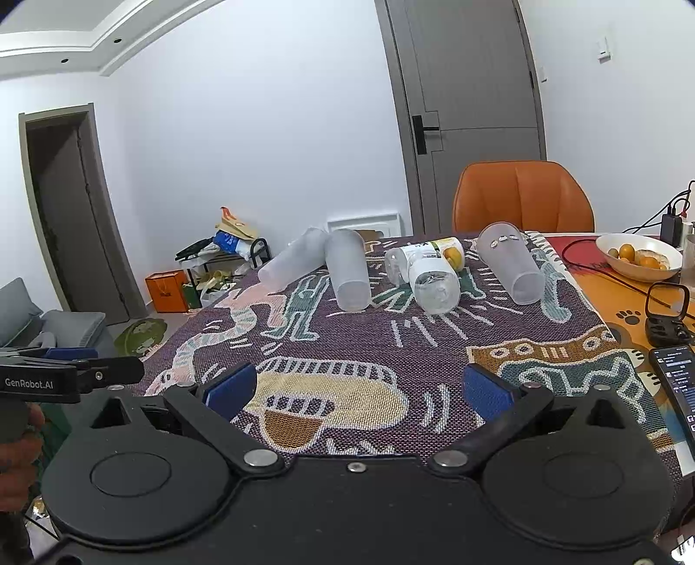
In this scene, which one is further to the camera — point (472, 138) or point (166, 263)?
point (166, 263)

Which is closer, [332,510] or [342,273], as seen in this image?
[332,510]

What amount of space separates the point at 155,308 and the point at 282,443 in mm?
2862

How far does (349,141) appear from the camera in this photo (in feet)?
5.98

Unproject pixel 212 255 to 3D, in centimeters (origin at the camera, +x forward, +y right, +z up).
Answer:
(210.7, -100.6, 22.5)

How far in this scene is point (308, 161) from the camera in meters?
1.91

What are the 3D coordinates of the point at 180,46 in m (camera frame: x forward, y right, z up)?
(1.638, -1.313, 1.791)

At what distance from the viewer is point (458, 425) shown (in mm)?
262

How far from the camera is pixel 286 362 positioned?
0.40 m

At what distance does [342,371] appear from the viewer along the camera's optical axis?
365 millimetres

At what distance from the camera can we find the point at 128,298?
96.44 inches

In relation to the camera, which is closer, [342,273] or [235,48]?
[342,273]

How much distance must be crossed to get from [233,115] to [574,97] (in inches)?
79.45

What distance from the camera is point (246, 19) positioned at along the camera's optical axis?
5.016ft

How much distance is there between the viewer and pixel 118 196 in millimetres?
2218

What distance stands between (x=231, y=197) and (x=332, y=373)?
2.06 meters

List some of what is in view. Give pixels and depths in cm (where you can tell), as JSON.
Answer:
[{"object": "labelled bottle", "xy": [430, 272], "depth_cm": 42.5}, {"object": "phone", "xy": [678, 391]}]

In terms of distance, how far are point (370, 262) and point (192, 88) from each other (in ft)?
7.01
